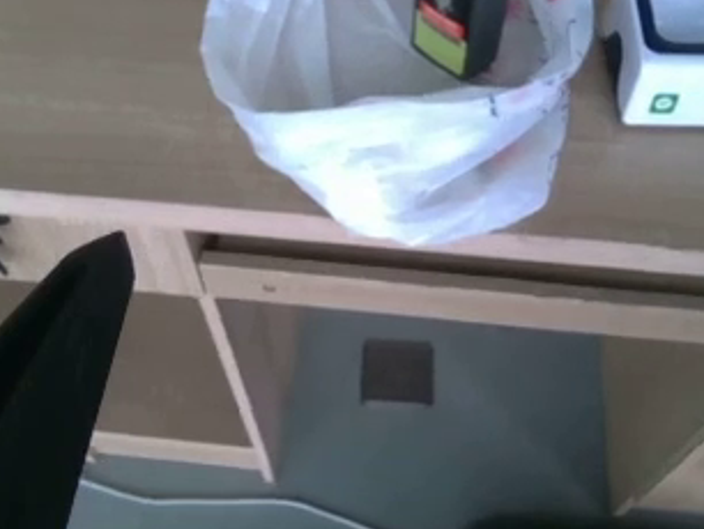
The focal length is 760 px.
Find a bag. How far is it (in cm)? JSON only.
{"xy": [419, 152], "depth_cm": 43.8}
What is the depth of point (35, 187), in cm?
49.2
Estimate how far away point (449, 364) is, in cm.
120.3
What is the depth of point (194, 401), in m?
1.04
